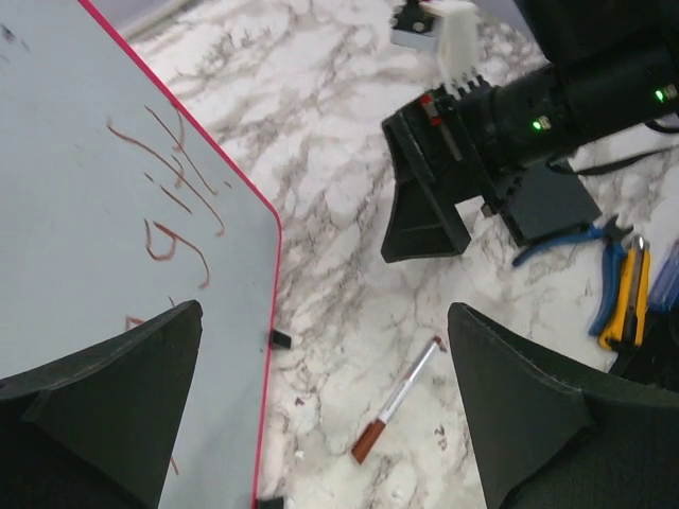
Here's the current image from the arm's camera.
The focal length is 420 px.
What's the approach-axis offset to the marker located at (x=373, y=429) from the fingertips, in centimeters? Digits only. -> 4.3
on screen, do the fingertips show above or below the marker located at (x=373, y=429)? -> above
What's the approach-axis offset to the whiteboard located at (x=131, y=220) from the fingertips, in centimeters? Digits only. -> 8.9
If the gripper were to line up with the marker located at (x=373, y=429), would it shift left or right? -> right
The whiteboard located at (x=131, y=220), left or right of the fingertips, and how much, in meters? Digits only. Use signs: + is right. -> -0.115
